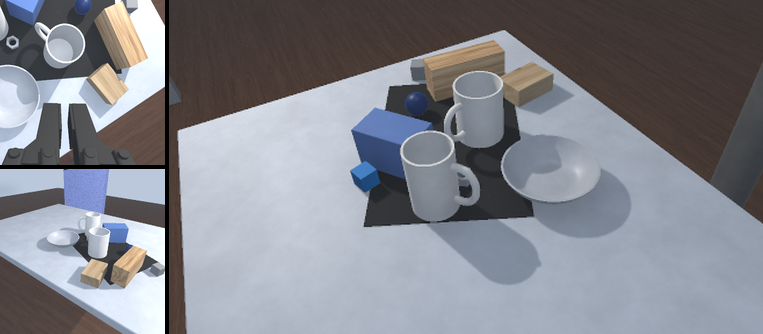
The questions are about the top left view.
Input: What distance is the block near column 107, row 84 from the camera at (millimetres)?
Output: 391 mm
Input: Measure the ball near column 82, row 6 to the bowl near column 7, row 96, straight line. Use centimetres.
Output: 26.4 cm
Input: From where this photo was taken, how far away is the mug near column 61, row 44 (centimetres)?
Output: 39.3 cm
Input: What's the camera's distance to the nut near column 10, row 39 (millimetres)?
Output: 354 mm
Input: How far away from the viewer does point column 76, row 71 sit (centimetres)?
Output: 40.6 cm
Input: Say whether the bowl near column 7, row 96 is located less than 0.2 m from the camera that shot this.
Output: nope
